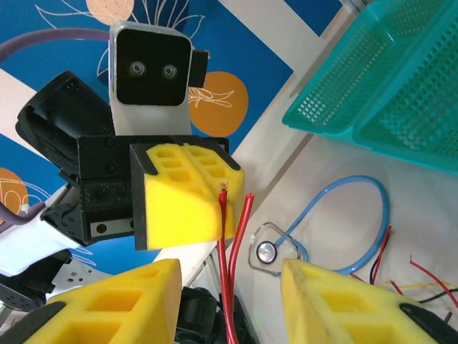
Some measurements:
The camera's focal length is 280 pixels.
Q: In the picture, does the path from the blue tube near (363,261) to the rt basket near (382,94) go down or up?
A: Up.
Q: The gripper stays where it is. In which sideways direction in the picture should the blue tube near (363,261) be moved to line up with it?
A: Left.
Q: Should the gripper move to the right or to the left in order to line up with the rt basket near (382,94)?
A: Right.
